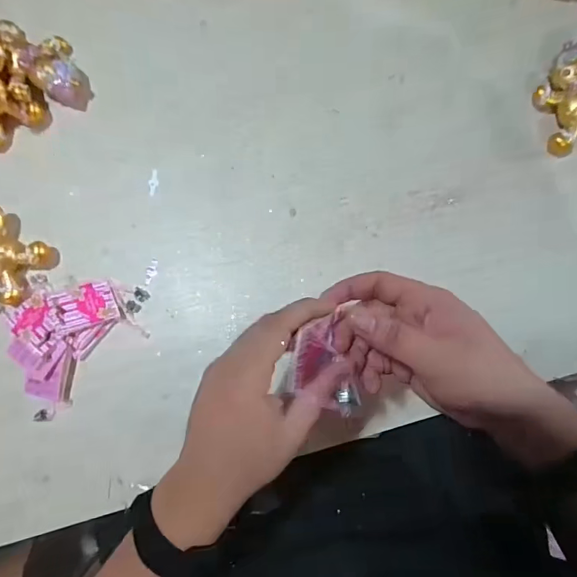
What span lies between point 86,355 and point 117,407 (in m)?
0.07

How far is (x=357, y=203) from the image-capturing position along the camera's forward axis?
46.5 centimetres

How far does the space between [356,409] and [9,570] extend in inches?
38.63

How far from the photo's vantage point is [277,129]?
0.48 m

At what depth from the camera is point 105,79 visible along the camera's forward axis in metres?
0.50

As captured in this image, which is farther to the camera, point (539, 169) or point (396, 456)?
point (539, 169)

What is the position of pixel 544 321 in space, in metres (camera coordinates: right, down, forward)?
(0.286, 0.037, 0.449)

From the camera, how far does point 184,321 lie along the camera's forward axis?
0.46 meters

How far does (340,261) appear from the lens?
0.47 meters

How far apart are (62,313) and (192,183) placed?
0.19m

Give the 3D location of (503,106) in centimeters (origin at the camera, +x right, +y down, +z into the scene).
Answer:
(23.5, -19.5, 45.6)

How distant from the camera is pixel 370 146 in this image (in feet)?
1.54

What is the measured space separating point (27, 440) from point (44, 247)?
204mm

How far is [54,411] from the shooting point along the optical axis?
1.488 feet

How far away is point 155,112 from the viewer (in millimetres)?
490

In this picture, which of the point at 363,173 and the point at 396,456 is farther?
the point at 363,173

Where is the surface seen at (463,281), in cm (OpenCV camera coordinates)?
(19.8, -0.7, 46.3)

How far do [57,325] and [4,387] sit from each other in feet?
0.34

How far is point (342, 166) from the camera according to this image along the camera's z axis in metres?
0.47

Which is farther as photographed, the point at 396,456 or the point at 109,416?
the point at 109,416

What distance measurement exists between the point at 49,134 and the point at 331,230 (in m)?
0.33
